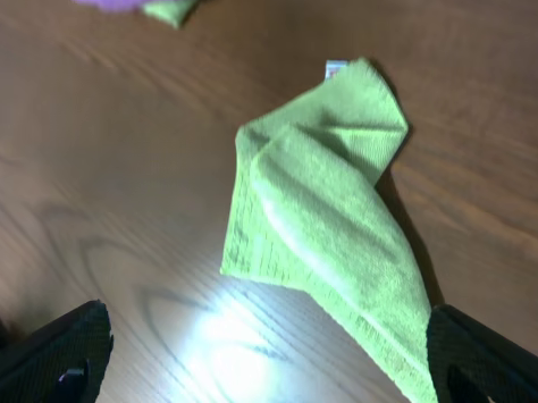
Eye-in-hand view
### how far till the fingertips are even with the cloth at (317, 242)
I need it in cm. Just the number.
19.6

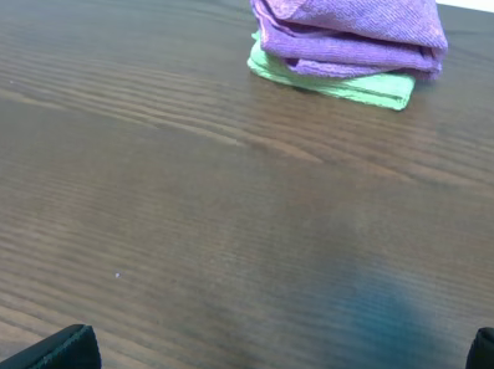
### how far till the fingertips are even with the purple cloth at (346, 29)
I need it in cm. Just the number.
26.3

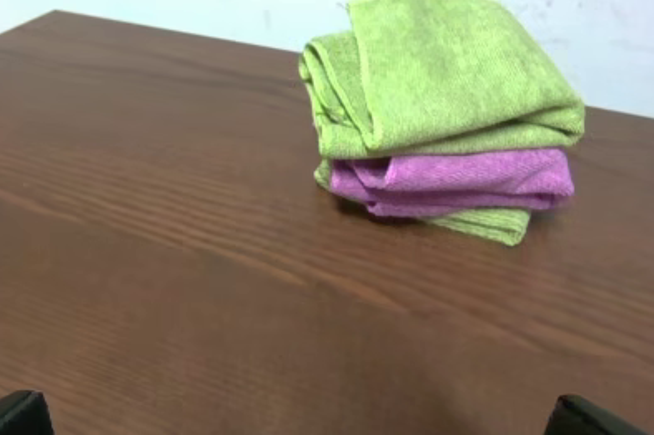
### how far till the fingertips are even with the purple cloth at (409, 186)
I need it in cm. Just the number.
22.9

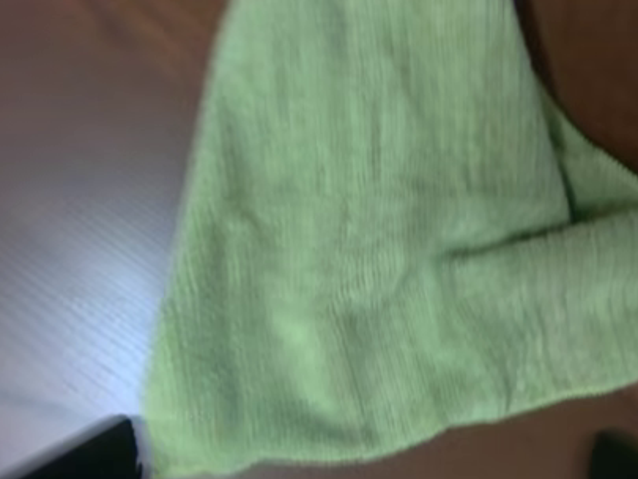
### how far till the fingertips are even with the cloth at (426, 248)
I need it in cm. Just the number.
17.7

